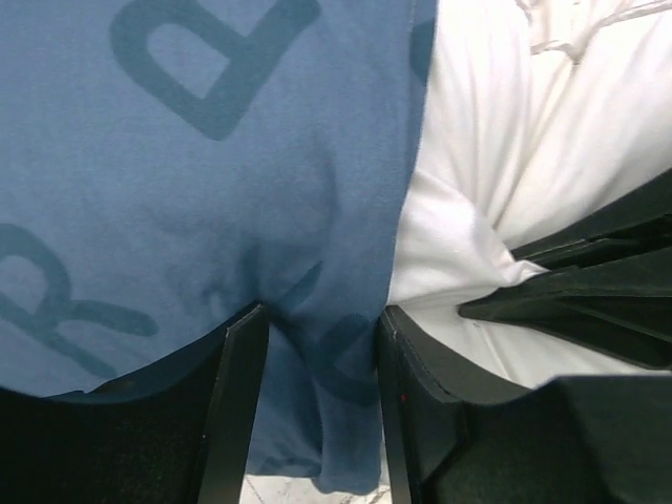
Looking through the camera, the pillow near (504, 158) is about 15.1 centimetres away.
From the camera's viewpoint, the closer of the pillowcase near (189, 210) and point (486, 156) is the pillowcase near (189, 210).
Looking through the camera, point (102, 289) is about 13.8 centimetres away.
